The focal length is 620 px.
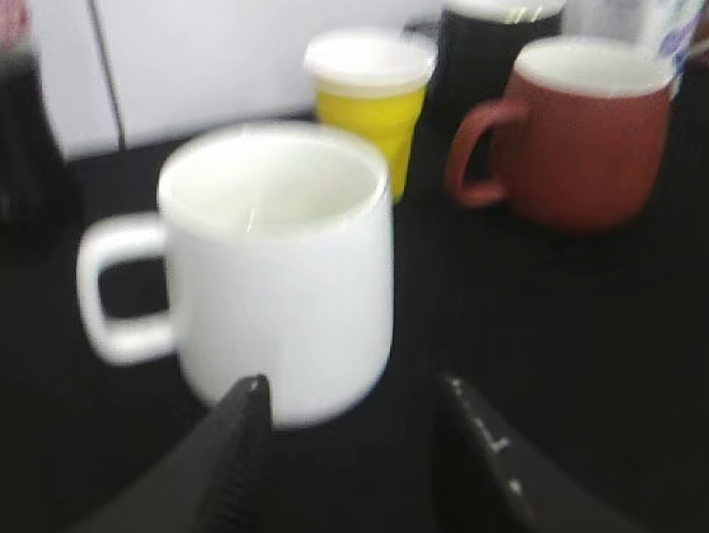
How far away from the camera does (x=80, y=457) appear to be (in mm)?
216

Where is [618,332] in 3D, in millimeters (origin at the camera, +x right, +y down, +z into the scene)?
(112, 28, 272)

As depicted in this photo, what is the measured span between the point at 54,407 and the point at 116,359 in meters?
0.030

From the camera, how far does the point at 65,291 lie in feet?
0.952

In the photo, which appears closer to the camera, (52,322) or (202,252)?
(202,252)

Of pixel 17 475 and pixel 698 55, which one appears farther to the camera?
pixel 698 55

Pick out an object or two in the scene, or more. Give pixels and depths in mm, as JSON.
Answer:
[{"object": "white cup", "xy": [278, 269], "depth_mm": 202}]

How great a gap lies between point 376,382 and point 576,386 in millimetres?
77

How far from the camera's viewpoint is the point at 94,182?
38.0 centimetres

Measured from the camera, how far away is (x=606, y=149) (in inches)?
12.27

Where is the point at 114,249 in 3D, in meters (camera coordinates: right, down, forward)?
(-0.082, -0.006, 0.213)

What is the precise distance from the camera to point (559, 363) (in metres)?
0.257

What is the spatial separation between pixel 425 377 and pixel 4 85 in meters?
0.224

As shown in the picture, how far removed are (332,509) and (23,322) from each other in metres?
0.164

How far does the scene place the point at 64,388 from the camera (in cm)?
24.1

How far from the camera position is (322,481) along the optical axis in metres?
0.210

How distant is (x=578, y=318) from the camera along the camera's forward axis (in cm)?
28.0

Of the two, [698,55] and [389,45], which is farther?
[698,55]
